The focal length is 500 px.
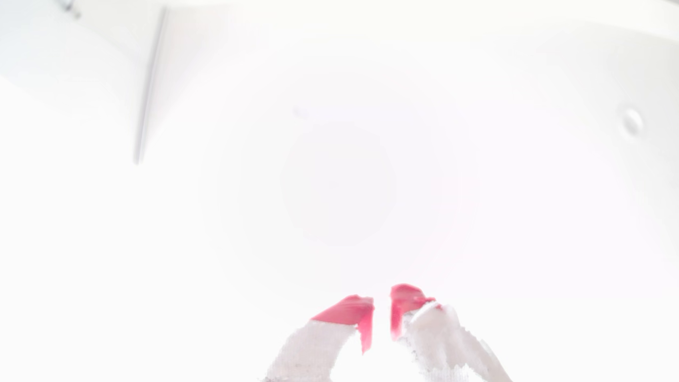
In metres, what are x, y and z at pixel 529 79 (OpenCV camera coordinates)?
(0.093, -0.055, 0.221)

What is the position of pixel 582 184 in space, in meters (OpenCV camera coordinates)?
(0.119, -0.003, 0.217)

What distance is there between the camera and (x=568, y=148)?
218 millimetres

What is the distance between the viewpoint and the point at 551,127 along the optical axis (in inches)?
8.65

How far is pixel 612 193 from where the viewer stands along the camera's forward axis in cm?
21.5

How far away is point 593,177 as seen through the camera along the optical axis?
21.6 cm

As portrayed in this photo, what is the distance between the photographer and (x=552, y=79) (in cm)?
22.0

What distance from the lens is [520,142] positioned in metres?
0.222

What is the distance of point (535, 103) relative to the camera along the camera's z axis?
0.221m

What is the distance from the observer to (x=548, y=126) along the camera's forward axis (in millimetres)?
220

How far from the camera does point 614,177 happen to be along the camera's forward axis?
0.704 ft
